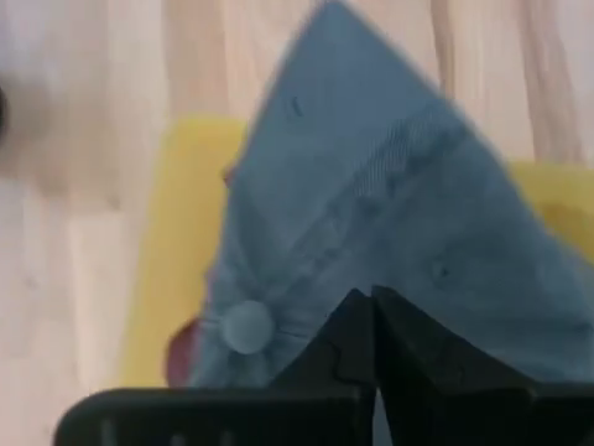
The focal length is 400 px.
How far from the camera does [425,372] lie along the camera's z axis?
0.198ft

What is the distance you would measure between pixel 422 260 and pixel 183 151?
215 mm

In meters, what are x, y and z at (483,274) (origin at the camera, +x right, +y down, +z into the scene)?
(0.063, 0.017, 0.130)

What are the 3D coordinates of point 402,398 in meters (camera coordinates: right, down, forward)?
(0.020, 0.033, 0.074)

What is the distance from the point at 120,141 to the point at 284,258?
0.227 metres

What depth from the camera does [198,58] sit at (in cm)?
29.7

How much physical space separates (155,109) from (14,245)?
165mm

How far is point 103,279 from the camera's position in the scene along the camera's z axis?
31.4 centimetres

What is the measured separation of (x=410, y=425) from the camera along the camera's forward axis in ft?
0.228

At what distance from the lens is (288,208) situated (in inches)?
5.65

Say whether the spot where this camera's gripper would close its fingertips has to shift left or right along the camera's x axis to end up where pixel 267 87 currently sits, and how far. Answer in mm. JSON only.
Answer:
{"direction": "left", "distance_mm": 39}

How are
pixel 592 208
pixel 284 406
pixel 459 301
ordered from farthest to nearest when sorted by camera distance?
1. pixel 592 208
2. pixel 459 301
3. pixel 284 406

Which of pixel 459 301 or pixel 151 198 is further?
pixel 151 198

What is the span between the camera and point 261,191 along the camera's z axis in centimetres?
14.8

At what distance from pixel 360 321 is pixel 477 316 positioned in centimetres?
6.9

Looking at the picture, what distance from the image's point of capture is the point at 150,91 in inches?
12.14

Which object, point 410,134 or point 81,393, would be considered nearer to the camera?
point 410,134

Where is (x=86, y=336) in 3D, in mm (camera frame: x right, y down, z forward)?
(-160, 86, 316)

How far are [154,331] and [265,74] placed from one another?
199mm

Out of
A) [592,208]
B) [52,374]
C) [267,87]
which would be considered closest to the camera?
[592,208]

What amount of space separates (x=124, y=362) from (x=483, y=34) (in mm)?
333

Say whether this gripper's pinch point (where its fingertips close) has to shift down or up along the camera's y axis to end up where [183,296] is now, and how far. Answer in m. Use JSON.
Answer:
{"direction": "down", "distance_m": 0.032}

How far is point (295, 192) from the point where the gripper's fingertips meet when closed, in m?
0.051

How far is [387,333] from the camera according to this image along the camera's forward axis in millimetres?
81

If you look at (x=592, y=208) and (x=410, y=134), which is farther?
(x=592, y=208)

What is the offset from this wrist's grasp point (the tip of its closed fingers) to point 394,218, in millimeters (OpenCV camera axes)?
(14, -22, 28)

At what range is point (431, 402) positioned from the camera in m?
0.059
